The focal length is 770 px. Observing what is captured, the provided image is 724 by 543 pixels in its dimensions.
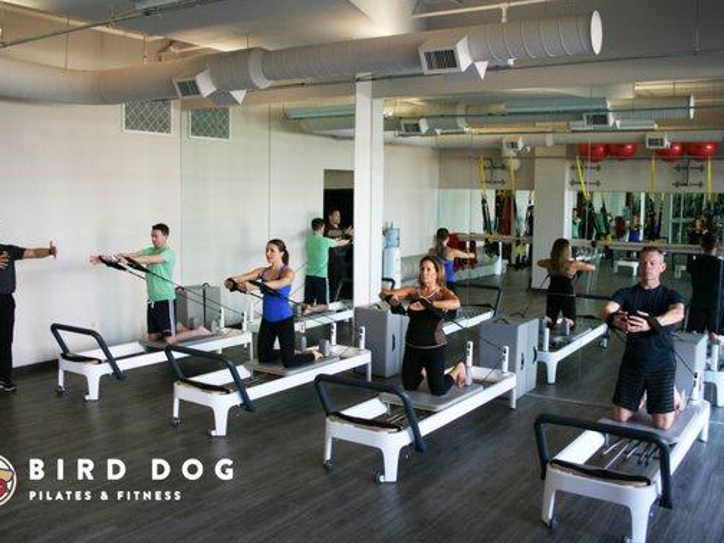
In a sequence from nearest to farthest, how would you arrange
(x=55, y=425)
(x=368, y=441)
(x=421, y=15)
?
(x=368, y=441)
(x=55, y=425)
(x=421, y=15)

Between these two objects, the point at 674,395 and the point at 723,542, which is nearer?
the point at 723,542

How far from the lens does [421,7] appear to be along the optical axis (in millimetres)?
6720

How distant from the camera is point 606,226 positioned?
226 inches

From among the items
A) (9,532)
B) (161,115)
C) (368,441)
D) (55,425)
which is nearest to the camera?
(9,532)

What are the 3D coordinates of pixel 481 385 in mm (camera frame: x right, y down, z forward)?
(805, 767, 5173)

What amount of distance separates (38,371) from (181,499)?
11.2ft

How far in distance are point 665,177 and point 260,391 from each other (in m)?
3.28

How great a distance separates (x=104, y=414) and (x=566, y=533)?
327 cm

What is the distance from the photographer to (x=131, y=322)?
7695 mm

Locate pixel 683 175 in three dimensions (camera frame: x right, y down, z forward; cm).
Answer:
(228, -68, 552)

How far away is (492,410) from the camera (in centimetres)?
553

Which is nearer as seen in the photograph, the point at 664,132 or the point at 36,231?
the point at 664,132

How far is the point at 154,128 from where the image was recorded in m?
7.70

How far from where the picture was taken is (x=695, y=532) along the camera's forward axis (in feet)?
11.8

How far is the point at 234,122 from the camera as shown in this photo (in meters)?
8.06

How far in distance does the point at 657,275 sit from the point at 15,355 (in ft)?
17.3

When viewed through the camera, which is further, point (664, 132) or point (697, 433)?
point (664, 132)

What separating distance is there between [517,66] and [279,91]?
2523mm

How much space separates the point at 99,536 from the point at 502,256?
13.3ft

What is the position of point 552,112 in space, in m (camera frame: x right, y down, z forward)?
(1.56, -1.30, 6.32)

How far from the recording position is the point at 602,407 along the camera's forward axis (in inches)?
223

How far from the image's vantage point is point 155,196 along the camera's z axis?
778 centimetres
